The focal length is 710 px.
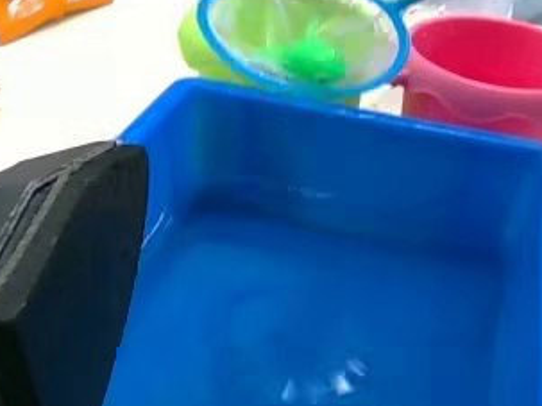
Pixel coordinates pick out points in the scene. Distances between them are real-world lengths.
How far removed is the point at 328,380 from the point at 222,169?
12.8 cm

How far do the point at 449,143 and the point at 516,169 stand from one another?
3.3 centimetres

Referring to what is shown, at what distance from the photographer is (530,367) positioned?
23.2 centimetres

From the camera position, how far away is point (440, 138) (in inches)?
12.73

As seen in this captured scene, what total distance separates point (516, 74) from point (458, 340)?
7.89 inches

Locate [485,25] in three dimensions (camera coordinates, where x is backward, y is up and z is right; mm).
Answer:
(-423, 110, 132)

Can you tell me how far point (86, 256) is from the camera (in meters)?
0.074

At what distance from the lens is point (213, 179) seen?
37.4cm

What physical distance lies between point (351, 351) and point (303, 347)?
0.070 feet

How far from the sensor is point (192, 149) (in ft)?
1.199

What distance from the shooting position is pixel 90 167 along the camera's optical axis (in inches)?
3.13

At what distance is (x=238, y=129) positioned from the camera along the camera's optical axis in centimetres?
35.2

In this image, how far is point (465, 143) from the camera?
32.0 centimetres

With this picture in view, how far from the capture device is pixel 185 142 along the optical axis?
361 mm

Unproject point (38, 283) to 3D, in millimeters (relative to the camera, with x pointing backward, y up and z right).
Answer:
(-63, -7, -20)

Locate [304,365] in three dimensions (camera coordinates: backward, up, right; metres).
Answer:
(-0.301, -0.069, 0.015)

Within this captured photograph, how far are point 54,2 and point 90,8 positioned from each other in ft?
0.194
